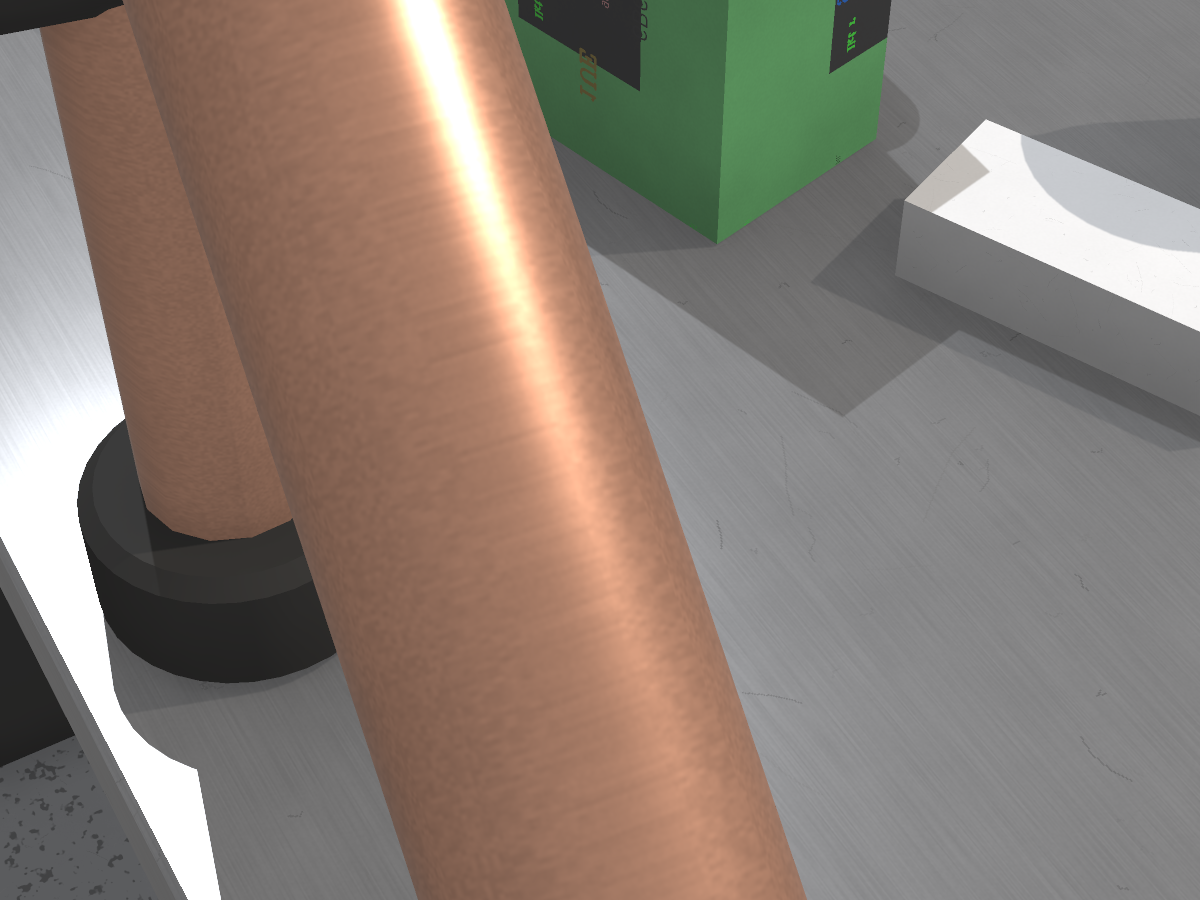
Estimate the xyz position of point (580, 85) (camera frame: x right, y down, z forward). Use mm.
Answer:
(-5, -99, 603)

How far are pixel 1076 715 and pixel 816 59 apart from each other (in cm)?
19.1

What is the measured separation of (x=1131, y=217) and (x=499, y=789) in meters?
0.381

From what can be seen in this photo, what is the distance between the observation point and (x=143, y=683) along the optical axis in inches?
19.42

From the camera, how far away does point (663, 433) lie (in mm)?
547

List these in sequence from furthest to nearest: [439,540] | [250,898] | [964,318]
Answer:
[964,318] > [250,898] > [439,540]

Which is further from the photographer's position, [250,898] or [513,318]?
[250,898]

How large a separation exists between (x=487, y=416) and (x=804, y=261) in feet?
1.230

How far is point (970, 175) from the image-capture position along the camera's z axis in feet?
1.888

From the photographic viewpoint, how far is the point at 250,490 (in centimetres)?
46.7

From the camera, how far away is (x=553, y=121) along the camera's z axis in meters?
0.621

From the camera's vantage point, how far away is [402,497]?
0.737 ft

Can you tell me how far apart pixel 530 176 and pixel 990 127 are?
37.7 centimetres

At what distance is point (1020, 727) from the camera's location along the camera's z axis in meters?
0.485

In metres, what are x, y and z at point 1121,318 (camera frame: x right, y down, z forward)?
(0.128, -0.032, 0.547)

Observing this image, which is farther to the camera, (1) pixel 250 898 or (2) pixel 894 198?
(2) pixel 894 198

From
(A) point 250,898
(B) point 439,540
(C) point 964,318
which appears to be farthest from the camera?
(C) point 964,318

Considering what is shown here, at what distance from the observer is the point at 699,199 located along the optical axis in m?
0.590

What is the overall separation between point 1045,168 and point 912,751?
17.5cm

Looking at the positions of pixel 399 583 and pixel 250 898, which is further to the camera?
pixel 250 898

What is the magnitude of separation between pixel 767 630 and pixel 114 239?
0.174 m

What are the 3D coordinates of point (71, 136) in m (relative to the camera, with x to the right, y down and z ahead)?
(-0.097, -0.057, 0.407)

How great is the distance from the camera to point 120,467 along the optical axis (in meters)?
0.491
